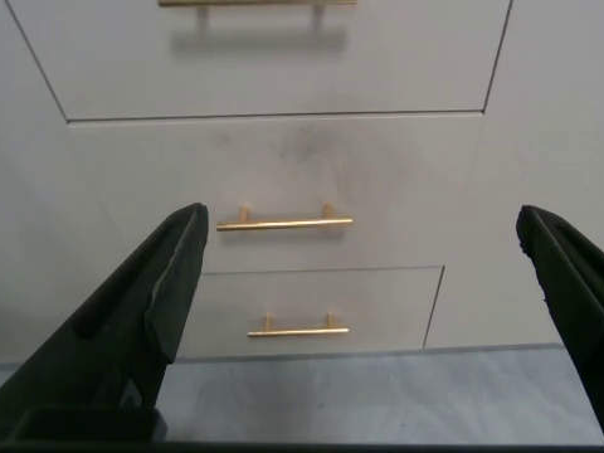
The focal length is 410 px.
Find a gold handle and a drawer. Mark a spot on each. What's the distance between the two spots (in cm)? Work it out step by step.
Gold handle: pixel (243, 225), depth ~ 42.8 cm
Drawer: pixel (140, 61), depth ~ 32.7 cm
Difference in the image plane ~ 14.6 cm
Depth difference = 42.8 - 32.7 = 10.1 cm
Total distance = sqrt(difference in the image plane**2 + depth difference**2) = sqrt(14.6**2 + 10.1**2) = 17.8 cm
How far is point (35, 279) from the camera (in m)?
0.519
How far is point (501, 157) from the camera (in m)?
0.408
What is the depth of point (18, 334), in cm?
60.6
